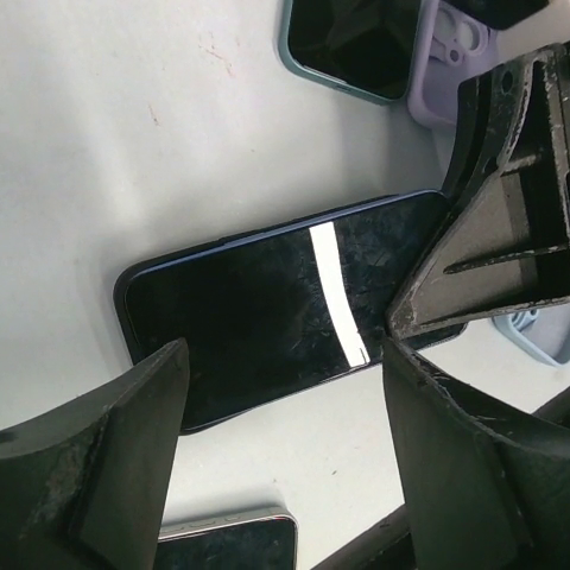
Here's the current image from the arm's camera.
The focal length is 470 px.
Prompt: Which way must the camera pan, right or left, for the purple case at [455, 50] to leave the frame without ever passing the middle?
A) left
B) right
Response: A

Prompt: If I push the purple case at [455, 50] from its left side, will it move toward the centre or away from the centre of the photo?
A) toward the centre
B) away from the centre
Response: B

